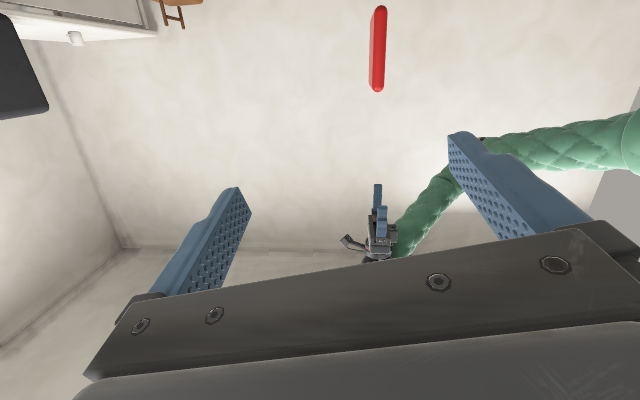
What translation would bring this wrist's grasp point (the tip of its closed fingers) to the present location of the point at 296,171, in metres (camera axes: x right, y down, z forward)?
(-0.269, -0.302, 2.960)

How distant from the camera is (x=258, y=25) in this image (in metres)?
2.532

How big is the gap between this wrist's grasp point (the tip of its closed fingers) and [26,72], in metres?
2.226

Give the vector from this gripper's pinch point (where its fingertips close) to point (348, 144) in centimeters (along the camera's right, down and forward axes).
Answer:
(28.4, -56.2, 276.9)

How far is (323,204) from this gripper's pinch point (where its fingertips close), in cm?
310.6

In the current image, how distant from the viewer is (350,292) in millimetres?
60

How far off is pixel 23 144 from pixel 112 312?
5.981ft

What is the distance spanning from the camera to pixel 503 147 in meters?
0.757

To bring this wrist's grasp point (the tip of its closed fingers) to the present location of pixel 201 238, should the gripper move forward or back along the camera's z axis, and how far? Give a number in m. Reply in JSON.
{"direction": "back", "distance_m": 0.030}

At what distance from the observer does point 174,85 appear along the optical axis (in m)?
2.839

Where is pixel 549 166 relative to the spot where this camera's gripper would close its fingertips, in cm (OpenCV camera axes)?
(53.4, -6.8, 51.8)

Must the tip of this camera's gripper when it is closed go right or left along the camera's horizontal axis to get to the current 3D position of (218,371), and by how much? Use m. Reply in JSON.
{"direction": "left", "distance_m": 0.030}

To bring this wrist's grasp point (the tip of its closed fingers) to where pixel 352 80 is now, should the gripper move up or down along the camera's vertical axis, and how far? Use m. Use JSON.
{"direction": "up", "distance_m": 1.110}

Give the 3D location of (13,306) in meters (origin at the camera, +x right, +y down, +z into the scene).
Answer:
(-2.840, 0.987, 2.617)

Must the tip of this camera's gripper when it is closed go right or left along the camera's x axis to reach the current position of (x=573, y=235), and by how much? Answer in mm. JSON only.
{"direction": "right", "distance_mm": 40}

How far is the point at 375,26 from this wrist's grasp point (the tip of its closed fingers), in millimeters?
1611

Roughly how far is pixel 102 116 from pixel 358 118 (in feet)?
9.035

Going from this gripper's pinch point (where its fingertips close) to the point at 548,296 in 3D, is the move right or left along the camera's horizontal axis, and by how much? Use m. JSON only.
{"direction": "right", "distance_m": 0.028}

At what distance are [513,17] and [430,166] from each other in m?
1.377

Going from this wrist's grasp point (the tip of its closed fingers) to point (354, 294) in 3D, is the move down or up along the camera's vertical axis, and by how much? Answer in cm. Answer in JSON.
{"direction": "down", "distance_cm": 3.2}
